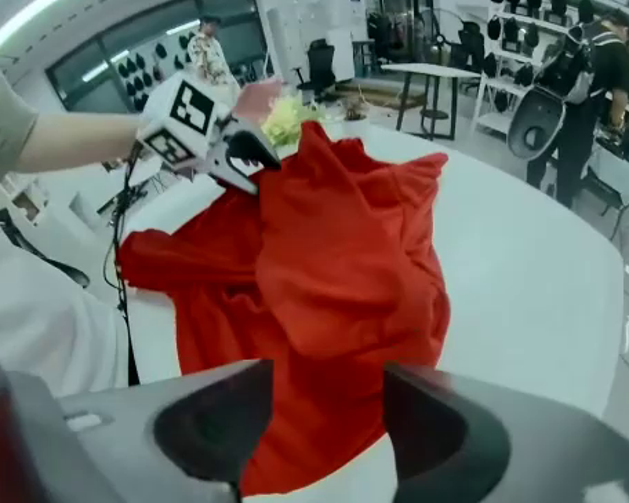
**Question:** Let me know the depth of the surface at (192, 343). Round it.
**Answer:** 18 centimeters.

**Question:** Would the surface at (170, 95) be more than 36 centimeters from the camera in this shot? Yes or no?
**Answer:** No.

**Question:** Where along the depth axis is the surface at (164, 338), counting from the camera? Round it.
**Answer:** It's about 21 centimeters away.

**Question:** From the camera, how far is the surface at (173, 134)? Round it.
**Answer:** Somewhere near 18 centimeters.

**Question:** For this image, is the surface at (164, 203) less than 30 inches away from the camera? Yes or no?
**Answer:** Yes.

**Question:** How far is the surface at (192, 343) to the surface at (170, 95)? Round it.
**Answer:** It's about 25 centimeters.

